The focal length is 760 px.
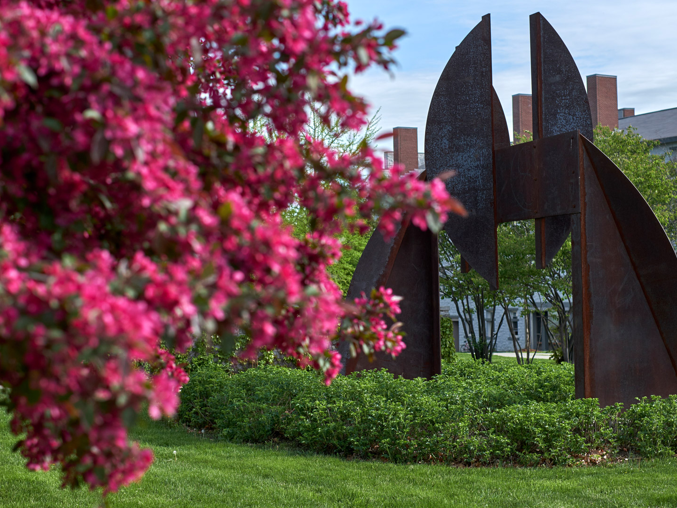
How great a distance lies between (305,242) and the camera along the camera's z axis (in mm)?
2659

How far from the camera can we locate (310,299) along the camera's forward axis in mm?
2267

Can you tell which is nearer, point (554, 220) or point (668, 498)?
point (668, 498)

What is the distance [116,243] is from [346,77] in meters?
0.87

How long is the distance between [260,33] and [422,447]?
6.22 metres

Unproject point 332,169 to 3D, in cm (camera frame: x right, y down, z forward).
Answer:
(-2, -28, 249)

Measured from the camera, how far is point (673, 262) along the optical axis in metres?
8.52

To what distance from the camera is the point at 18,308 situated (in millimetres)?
1598

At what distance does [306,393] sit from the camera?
9.20 metres

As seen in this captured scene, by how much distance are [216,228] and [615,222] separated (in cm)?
759

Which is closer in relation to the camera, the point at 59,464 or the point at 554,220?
the point at 59,464

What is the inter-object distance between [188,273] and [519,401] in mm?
7757

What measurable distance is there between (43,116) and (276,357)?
12.6 m

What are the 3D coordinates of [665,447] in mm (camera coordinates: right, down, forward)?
(3340, 1975, 7779)

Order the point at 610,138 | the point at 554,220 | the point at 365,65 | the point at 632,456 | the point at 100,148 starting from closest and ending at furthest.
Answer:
the point at 100,148, the point at 365,65, the point at 632,456, the point at 554,220, the point at 610,138

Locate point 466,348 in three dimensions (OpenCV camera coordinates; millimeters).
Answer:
(6547, 4820, 38723)

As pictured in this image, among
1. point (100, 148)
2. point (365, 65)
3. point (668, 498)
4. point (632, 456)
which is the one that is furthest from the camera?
point (632, 456)

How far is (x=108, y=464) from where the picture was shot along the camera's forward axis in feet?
6.60

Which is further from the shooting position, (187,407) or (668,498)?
(187,407)

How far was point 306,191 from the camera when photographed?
236 centimetres

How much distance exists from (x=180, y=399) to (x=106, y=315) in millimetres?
9813

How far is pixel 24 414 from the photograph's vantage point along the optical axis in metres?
2.19

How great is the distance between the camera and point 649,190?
20309 mm
